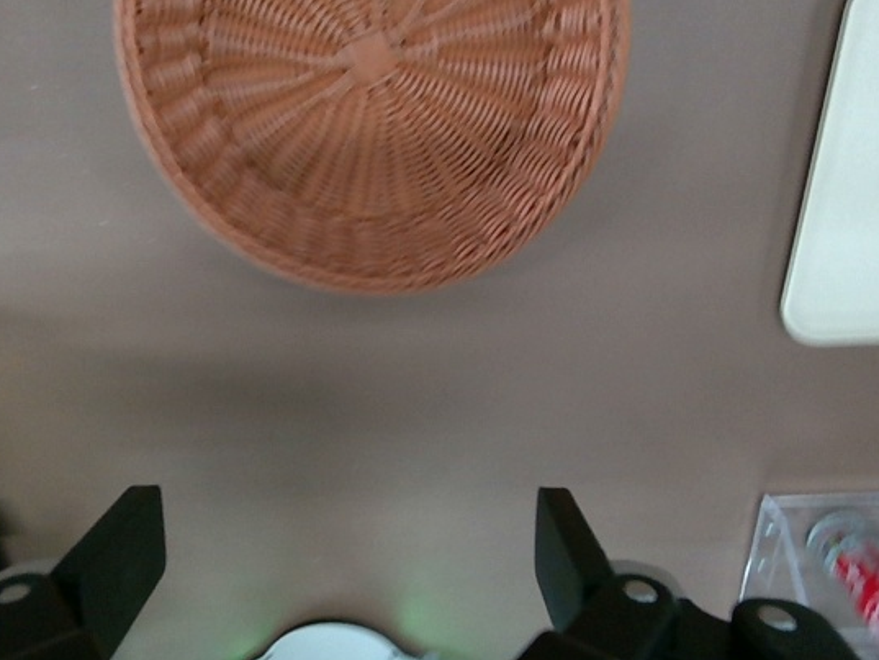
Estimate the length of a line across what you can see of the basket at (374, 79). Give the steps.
Actual span: about 29.0 cm
Opposite edges: (126, 92), (621, 92)
Span in the image = 621 - 126 = 495 px
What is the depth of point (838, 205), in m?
0.446
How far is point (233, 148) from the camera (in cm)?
42.8
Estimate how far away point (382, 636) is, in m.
0.632
